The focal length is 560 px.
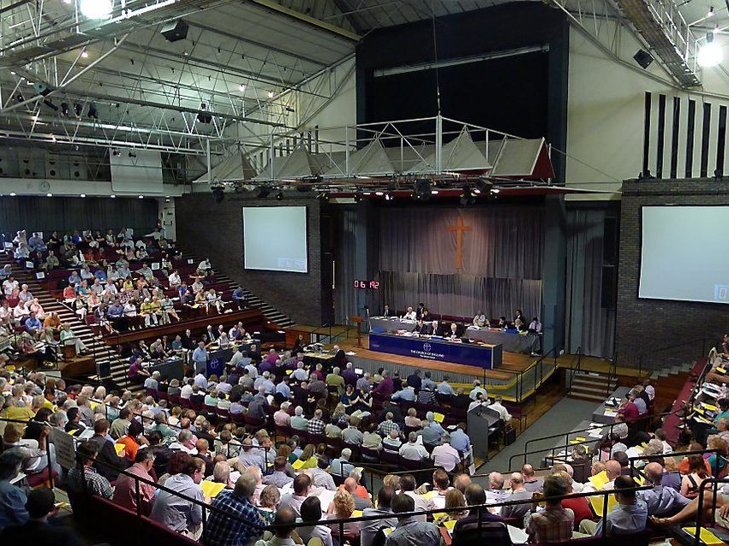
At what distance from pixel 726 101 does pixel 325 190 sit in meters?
11.5

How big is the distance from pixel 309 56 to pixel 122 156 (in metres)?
8.95

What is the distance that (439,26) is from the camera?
60.3 feet

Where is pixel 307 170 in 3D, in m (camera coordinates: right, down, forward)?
(-1.35, -2.42, 13.17)

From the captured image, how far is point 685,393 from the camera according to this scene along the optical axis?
11.6 m

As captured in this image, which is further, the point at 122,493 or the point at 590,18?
the point at 590,18

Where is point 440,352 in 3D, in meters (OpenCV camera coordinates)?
(2.21, 2.29, 16.02)

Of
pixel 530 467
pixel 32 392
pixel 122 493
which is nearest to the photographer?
pixel 122 493

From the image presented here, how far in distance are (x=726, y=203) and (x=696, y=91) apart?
3328 mm

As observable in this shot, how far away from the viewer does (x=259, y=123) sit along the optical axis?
21177 millimetres

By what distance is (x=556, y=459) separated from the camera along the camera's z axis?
350 inches

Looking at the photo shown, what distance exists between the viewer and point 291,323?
886 inches

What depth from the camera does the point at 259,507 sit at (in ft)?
16.0

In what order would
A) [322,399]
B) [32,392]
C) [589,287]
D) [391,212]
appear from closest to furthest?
[32,392] → [322,399] → [589,287] → [391,212]

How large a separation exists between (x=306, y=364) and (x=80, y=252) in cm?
1108

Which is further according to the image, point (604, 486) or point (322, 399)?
point (322, 399)

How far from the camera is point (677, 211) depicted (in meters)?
14.4

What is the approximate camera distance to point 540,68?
16.7 metres

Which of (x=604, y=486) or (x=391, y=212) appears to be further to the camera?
(x=391, y=212)

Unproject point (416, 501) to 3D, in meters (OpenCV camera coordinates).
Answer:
(0.52, 2.28, 5.51)

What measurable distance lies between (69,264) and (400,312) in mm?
12319

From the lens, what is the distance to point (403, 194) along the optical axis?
1817cm

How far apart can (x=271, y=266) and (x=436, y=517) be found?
725 inches
